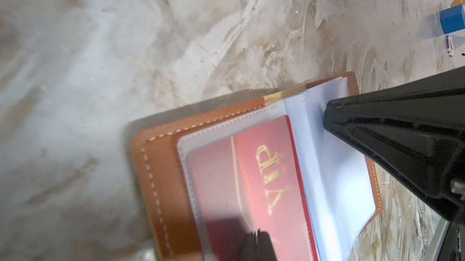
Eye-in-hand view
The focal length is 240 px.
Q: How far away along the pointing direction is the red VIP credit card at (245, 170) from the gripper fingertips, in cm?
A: 1.6
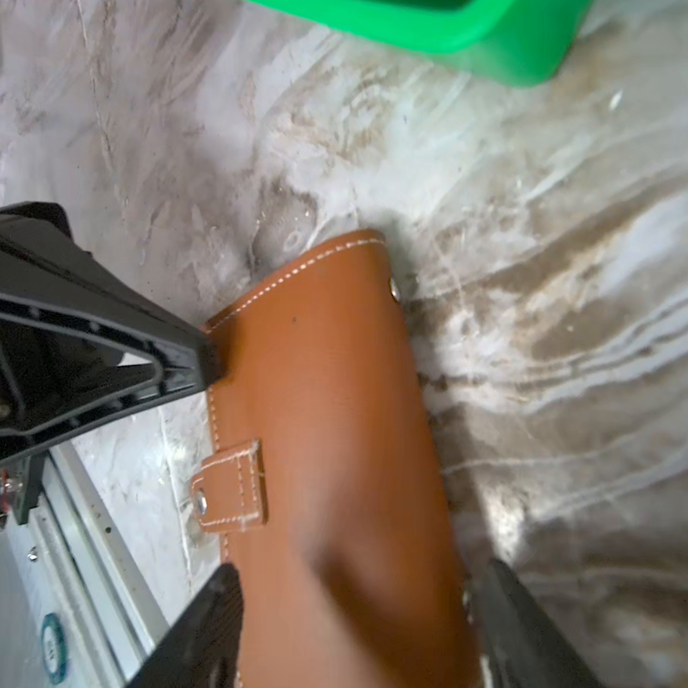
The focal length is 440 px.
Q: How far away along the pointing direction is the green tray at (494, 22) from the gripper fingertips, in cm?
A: 1.3
